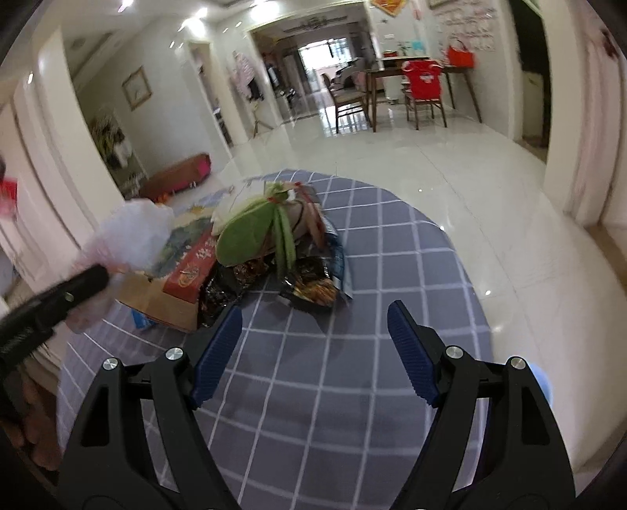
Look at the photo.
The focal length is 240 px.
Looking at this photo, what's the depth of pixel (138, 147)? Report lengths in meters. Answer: ~2.682 meters
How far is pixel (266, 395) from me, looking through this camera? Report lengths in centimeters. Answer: ~13.3 centimeters
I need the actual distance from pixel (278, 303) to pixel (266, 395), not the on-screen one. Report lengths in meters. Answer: ~0.076 meters
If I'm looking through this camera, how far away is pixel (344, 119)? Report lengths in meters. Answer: ~3.124 meters
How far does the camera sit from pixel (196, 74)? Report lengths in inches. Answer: ~96.1 inches
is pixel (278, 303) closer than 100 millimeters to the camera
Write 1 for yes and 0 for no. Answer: 0
